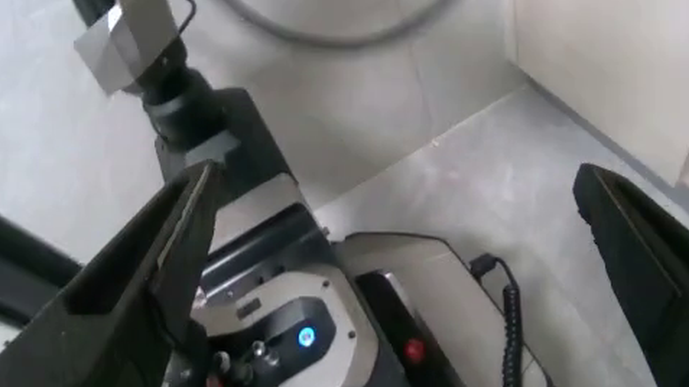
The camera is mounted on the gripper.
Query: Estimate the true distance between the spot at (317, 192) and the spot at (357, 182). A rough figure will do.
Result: 0.10m
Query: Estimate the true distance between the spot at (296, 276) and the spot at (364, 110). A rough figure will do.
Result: 0.58m
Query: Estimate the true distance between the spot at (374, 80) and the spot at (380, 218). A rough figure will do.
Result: 0.31m
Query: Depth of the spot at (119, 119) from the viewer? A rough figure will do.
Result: 0.75m
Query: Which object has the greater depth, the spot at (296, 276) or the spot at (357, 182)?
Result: the spot at (357, 182)
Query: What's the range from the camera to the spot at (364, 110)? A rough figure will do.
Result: 0.99m
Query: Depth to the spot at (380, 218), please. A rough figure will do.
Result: 1.06m
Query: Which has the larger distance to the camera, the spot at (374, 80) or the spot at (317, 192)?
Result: the spot at (317, 192)
